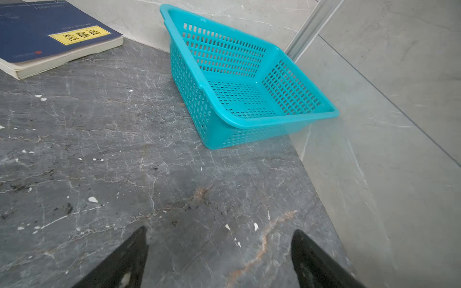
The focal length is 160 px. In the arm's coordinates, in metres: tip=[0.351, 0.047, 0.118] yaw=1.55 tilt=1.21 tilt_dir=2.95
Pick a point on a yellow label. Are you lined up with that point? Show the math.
Yellow label: pixel (74, 36)
Spot straight below the gripper: (175, 261)
Gap right in the image ≈ -0.222 m
Gap up in the image ≈ 0.284 m
Image right, in the arm's axes = (cos(yaw), sin(yaw)) = (cos(1.55), sin(1.55)) = (0.021, 1.000)
Image up, in the arm's axes = (-sin(yaw), cos(yaw)) = (-1.000, 0.021)
Move = gap right · image right + gap up · image up = -0.222 · (0.021, 1.000) + 0.284 · (-1.000, 0.021) = (-0.289, -0.216) m
Goal = tip + move = (0.351, 0.047) + (-0.289, -0.216) = (0.062, -0.169) m
Length of the move = √((-0.289)² + (-0.216)²) = 0.361 m
Lined up (within 0.02 m)? 0.361 ≥ 0.02, so no
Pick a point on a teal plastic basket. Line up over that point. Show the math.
Teal plastic basket: pixel (250, 97)
Spot straight below the gripper: (175, 261)
Gap right in the image ≈ 0.143 m
Gap up in the image ≈ 0.353 m
Image right, in the arm's axes = (cos(yaw), sin(yaw)) = (cos(1.55), sin(1.55)) = (0.021, 1.000)
Image up, in the arm's axes = (-sin(yaw), cos(yaw)) = (-1.000, 0.021)
Move = gap right · image right + gap up · image up = 0.143 · (0.021, 1.000) + 0.353 · (-1.000, 0.021) = (-0.350, 0.150) m
Goal = tip + move = (0.351, 0.047) + (-0.350, 0.150) = (0.001, 0.197) m
Length of the move = √((-0.350)² + 0.150²) = 0.381 m
Lined up already (within 0.02 m)? 0.381 ≥ 0.02, so no
